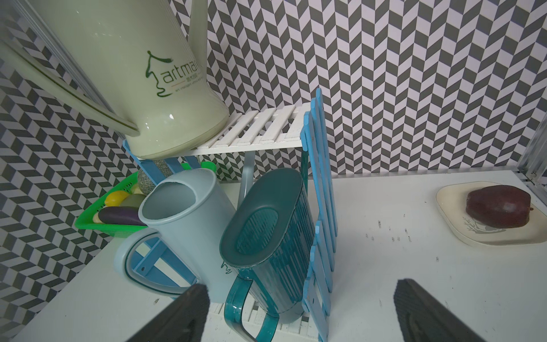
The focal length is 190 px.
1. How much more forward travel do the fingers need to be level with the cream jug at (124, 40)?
roughly 13.3 cm
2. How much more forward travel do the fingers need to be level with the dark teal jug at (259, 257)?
roughly 8.7 cm
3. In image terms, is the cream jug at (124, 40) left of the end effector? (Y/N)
Y
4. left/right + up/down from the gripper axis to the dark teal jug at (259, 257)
left by 2.5 cm and down by 7.9 cm
